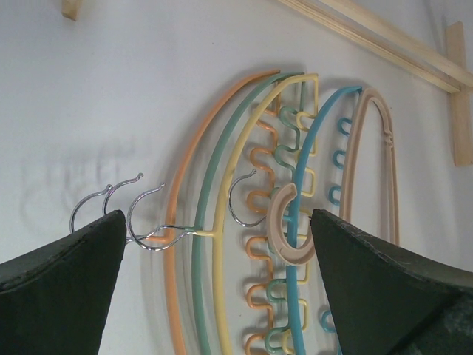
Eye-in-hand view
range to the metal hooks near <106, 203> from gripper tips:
6.1 inches
